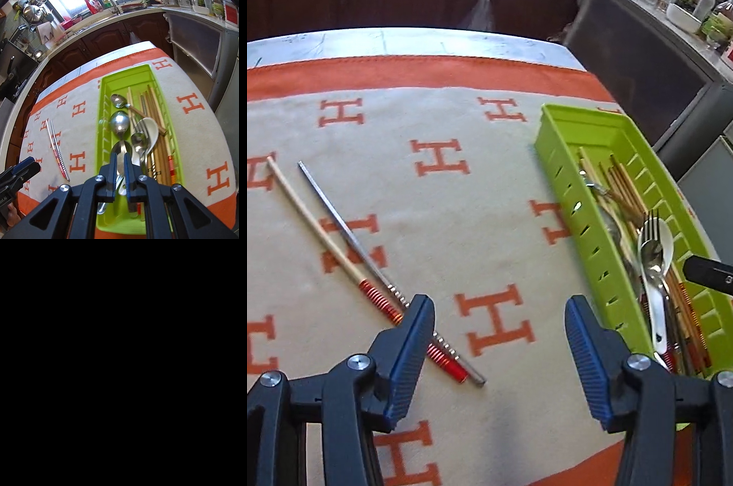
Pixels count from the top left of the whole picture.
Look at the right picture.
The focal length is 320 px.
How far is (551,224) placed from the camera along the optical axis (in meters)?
0.266

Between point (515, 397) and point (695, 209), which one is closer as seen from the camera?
point (515, 397)

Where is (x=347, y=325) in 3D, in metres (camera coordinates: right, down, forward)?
(-0.091, 0.054, 0.185)

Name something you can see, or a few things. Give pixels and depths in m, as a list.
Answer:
- white chopstick [314, 227]: 0.206 m
- fork [650, 227]: 0.252 m
- green utensil tray [562, 180]: 0.265 m
- metal chopstick [345, 231]: 0.211 m

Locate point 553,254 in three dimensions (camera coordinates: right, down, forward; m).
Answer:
(0.052, 0.010, 0.252)

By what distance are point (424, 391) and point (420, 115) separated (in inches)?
9.78

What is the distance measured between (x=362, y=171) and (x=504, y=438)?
0.227 m

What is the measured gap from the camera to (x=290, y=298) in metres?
0.180

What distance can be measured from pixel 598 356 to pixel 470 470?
0.138 metres

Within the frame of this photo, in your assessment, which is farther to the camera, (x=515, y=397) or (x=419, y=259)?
(x=419, y=259)

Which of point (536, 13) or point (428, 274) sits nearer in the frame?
point (428, 274)

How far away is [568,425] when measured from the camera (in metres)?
0.186

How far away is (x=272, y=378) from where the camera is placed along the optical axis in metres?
0.066

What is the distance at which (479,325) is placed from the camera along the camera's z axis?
0.208m

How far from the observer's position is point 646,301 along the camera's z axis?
0.759ft

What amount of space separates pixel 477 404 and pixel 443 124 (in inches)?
9.82

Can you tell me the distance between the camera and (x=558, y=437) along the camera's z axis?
18.0cm

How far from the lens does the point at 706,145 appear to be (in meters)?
0.638
